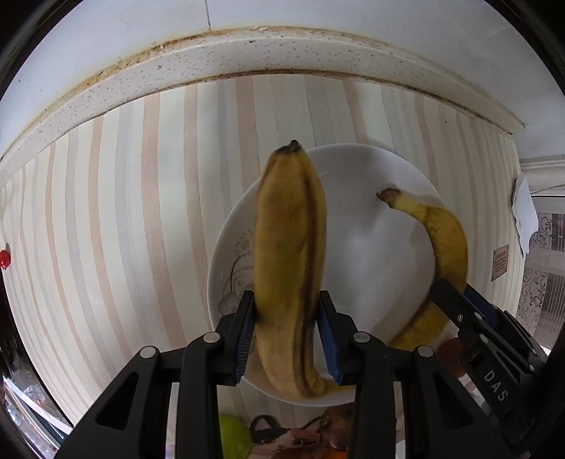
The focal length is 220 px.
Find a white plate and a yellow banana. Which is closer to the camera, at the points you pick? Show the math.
White plate: at (379, 254), depth ≈ 16.6 cm
Yellow banana: at (291, 200), depth ≈ 8.3 cm
Comparison: 8.3 < 16.6
Answer: yellow banana
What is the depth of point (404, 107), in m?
0.166
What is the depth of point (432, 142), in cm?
17.4
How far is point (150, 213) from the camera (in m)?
0.144
